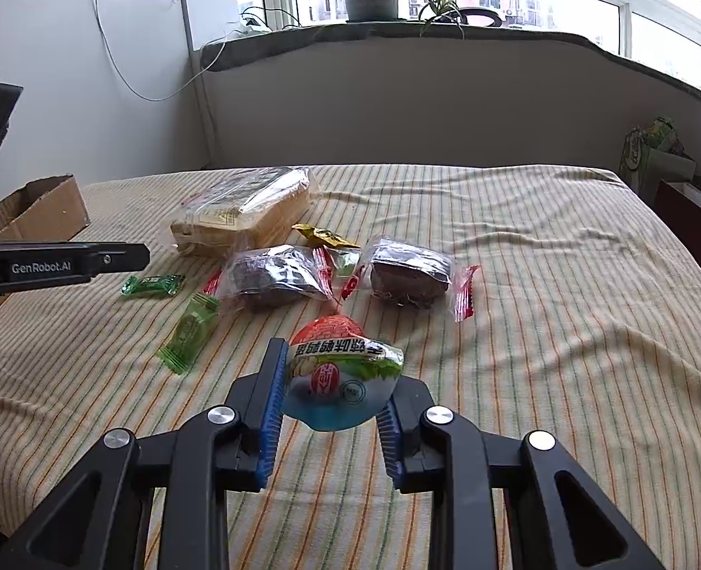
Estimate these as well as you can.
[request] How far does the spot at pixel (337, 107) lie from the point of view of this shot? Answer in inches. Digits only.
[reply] 27.9
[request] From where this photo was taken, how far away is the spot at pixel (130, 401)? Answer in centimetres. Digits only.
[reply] 14.9
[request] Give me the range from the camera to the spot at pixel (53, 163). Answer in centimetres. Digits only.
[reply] 38.0
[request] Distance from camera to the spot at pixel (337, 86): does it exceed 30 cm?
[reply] Yes.
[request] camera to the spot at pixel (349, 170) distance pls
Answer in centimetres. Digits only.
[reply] 36.9
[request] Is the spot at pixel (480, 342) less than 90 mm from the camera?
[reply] No.
